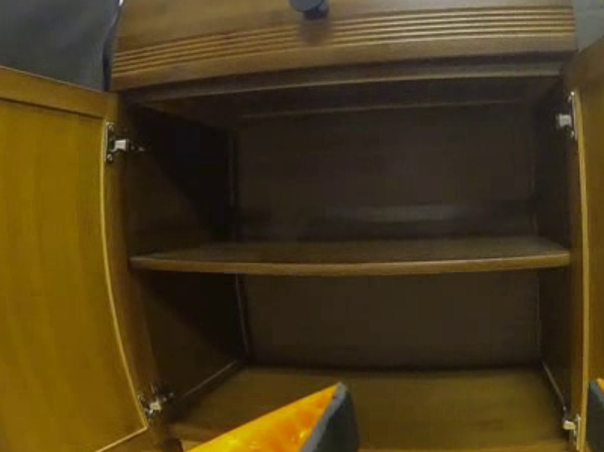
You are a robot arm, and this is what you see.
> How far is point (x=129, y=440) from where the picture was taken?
516 mm.
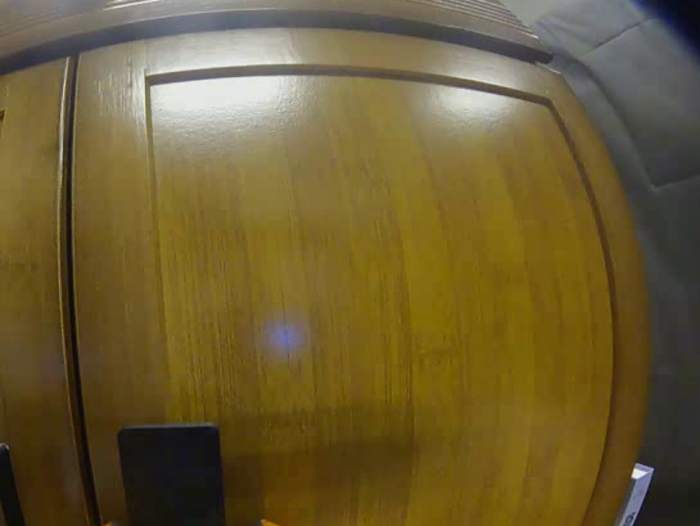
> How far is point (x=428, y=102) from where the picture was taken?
185 mm.
